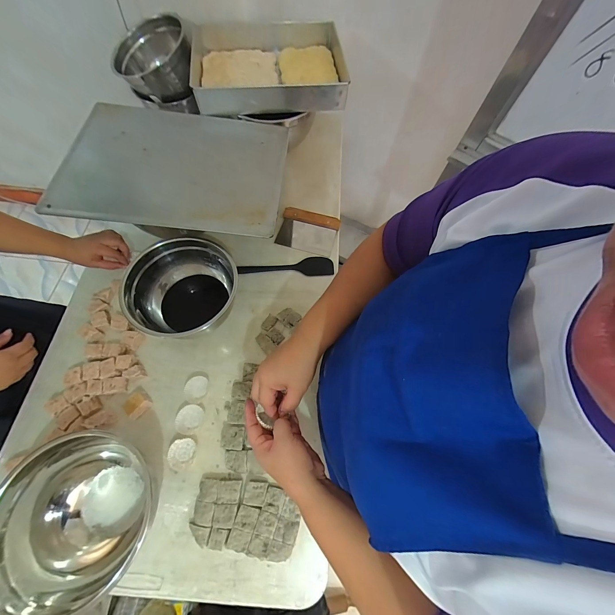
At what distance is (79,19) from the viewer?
0.781 m

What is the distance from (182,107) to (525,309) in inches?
38.42

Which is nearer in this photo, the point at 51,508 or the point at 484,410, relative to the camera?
the point at 484,410

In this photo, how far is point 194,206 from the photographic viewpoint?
22.18 inches

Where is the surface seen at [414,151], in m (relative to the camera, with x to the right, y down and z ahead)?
(0.419, -0.615, 1.103)

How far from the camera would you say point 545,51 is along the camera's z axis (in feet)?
1.493

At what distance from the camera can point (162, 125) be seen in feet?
2.064

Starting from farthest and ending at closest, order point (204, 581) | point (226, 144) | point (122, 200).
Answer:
1. point (226, 144)
2. point (122, 200)
3. point (204, 581)

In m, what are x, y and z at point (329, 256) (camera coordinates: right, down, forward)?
(0.055, -0.128, 0.700)

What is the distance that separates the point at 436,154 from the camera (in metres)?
1.135

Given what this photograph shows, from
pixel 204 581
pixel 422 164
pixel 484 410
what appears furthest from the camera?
pixel 422 164

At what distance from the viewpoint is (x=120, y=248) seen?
61.5 centimetres

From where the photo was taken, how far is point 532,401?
0.171 meters

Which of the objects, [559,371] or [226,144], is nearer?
[559,371]

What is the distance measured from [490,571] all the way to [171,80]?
3.486 ft

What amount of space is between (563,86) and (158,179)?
2.460 ft

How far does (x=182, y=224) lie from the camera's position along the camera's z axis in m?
0.544

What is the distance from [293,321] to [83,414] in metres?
0.432

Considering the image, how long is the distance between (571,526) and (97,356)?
2.288ft

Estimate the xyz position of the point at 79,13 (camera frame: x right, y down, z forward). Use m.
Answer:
(-0.623, -0.805, 0.767)

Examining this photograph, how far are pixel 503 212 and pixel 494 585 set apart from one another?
0.759 ft

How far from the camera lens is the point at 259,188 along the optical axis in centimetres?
60.5

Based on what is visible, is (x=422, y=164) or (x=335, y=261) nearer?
(x=335, y=261)
